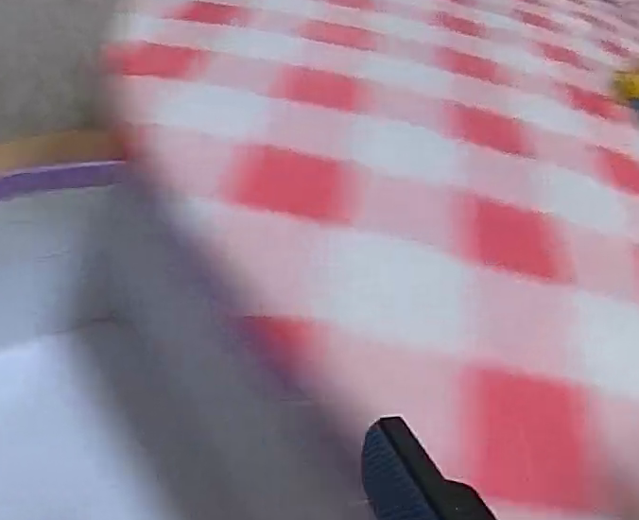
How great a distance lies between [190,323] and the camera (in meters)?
0.25

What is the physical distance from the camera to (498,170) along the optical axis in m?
0.32

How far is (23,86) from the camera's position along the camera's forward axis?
3.306 feet

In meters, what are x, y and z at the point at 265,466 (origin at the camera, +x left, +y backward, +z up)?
(0.020, -0.232, -0.086)

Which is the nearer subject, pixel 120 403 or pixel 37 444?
pixel 37 444

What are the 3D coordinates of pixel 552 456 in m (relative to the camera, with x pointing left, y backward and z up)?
(-0.084, -0.184, -0.066)

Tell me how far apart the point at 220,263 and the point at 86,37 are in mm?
968

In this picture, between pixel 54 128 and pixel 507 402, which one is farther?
pixel 54 128

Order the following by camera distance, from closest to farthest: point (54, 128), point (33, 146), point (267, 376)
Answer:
point (267, 376)
point (33, 146)
point (54, 128)

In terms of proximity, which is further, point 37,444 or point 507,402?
point 37,444

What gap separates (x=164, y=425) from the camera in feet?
0.95

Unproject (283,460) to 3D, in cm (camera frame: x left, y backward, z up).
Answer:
(1.2, -21.7, -7.8)

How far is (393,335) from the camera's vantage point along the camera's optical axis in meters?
0.21

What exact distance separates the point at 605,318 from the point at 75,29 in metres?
1.05

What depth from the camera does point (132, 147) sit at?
293 millimetres

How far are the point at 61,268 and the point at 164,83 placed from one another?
12.9cm

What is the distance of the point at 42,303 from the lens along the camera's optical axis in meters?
0.30

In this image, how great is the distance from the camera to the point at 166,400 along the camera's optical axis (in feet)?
0.98

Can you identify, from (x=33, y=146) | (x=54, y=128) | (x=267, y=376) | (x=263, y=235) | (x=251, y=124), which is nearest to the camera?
(x=267, y=376)

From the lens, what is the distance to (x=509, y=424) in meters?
0.19

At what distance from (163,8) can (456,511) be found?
461 mm

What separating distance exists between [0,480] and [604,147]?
428mm

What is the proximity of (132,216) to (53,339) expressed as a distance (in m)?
0.10
